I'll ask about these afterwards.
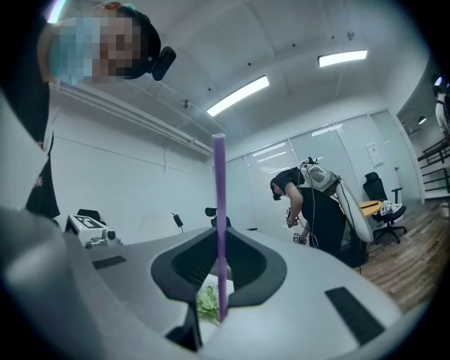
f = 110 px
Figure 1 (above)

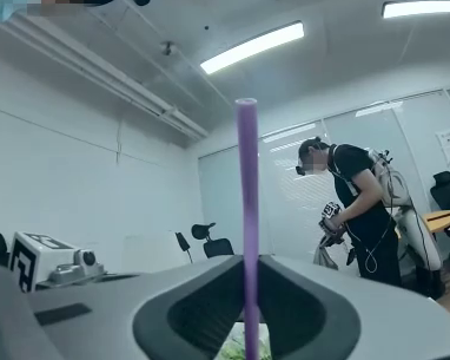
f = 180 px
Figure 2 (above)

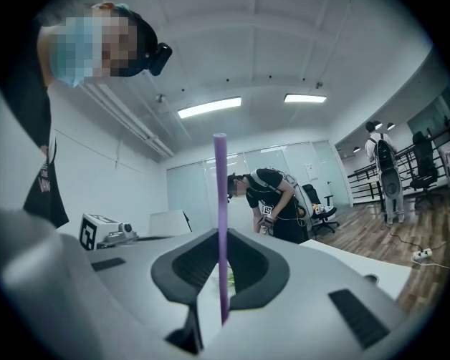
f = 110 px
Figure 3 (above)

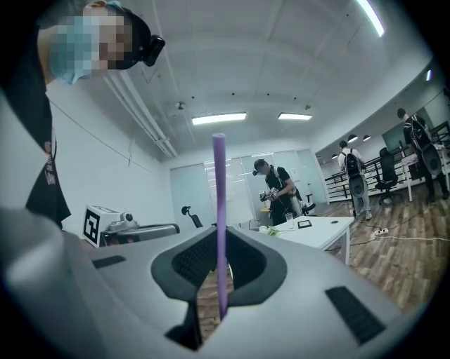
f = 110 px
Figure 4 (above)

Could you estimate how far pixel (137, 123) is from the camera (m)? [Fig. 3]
1.54 m
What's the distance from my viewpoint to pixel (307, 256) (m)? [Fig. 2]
2.09 m
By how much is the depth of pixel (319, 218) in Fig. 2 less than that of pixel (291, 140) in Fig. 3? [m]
0.71 m
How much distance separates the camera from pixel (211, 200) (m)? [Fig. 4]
2.87 m
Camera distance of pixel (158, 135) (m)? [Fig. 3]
2.86 m
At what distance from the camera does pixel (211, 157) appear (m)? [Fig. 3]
2.88 m
